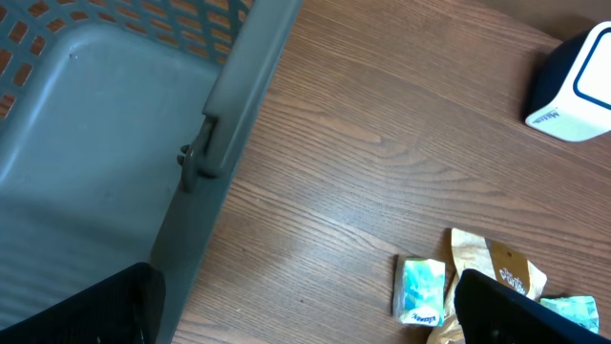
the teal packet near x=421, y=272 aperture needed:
5 centimeters.
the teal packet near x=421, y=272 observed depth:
35 centimeters.
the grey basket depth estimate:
35 centimeters.
